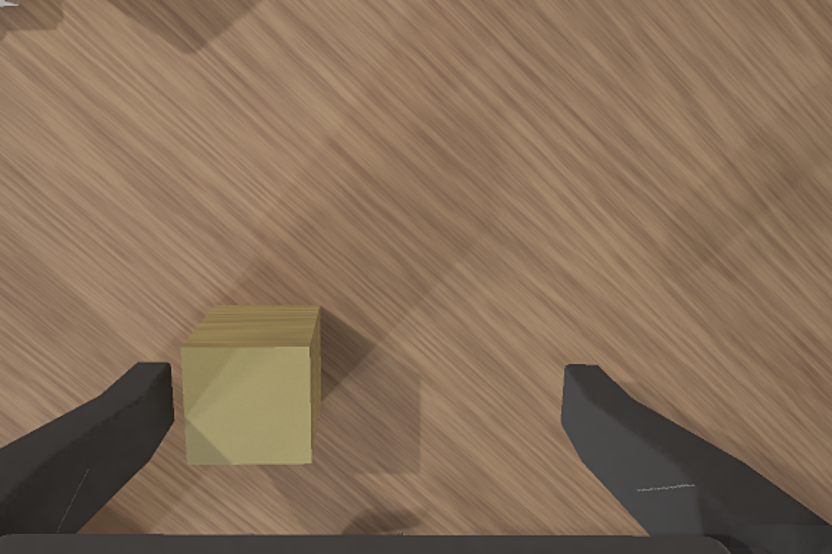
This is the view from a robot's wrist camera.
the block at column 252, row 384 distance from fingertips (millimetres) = 31
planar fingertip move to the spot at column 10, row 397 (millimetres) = 106 left, 10 down
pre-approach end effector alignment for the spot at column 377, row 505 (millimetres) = 2 right, 48 down
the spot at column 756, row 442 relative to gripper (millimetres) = 120 right, 29 down, 21 forward
